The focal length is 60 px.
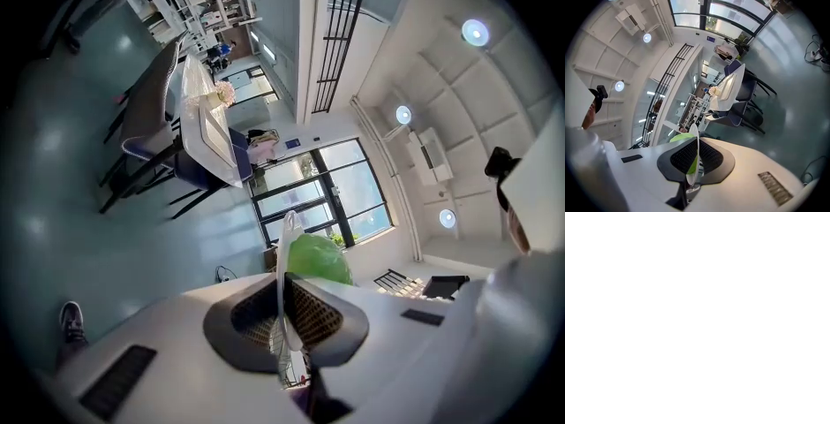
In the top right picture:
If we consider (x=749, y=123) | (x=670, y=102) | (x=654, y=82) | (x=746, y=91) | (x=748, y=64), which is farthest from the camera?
(x=654, y=82)

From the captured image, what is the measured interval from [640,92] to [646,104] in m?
2.22

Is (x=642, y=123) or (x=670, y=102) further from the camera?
(x=642, y=123)

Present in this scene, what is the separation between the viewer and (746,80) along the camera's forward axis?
2.557ft

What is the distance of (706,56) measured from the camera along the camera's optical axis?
150.61 inches

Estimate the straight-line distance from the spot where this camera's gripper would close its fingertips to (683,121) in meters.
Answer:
3.67

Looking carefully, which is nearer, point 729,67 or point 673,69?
point 729,67

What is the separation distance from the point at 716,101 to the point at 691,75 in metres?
4.20

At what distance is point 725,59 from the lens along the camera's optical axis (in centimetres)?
293.4

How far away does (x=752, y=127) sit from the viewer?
2.444 ft

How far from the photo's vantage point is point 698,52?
3079 mm

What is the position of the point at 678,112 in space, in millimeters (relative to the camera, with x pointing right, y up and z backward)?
(-1096, -302, -3235)

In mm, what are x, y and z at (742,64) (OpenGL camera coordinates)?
(564, 549, -619)

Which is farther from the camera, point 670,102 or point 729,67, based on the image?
point 670,102

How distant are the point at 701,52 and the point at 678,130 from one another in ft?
17.73

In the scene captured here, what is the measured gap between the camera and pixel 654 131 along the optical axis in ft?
10.48

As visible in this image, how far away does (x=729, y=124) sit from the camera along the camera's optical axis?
71.7 cm

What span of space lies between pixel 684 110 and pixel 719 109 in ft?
8.90

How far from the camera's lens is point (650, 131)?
3.53 metres

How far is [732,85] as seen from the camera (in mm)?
671

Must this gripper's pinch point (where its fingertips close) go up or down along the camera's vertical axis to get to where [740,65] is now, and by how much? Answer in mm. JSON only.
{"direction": "up", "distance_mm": 609}

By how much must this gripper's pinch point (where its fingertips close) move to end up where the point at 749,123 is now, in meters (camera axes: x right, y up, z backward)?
(0.613, -0.137, -0.502)

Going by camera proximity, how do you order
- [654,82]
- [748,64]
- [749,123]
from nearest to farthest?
[749,123] → [748,64] → [654,82]

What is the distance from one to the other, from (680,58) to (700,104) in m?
3.18

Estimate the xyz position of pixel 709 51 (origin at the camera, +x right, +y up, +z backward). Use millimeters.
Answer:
(720, 3697, -3269)

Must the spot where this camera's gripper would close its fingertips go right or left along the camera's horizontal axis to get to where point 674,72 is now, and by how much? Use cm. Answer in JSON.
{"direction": "left", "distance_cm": 141.4}

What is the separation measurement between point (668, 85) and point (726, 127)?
359.1cm
